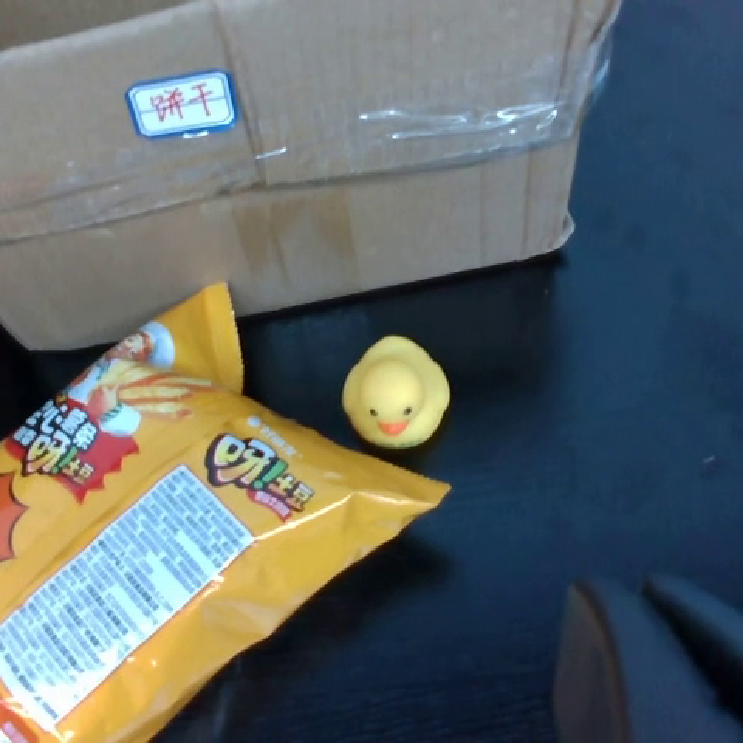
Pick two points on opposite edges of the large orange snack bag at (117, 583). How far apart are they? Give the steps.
Actual size ≈ 13.3 cm
Edge pixels: (1, 442), (201, 685)
Apparent size = √((201 - 1)² + (685 - 442)²) = 315 px
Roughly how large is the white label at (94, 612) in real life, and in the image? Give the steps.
Actual size ≈ 10.1 cm
Edge pixels: (10, 690), (218, 499)
Apparent size = √((218 - 10)² + (690 - 499)²) = 282 px
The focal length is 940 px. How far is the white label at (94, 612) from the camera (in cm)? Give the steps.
Depth = focal length × actual size / apparent size = 940 × 10.1 / 282 = 33.7 cm
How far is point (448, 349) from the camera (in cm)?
45.1
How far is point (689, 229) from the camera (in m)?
0.460
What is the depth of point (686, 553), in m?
0.383
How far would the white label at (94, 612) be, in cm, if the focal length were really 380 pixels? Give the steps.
Depth = focal length × actual size / apparent size = 380 × 10.1 / 282 = 13.6 cm
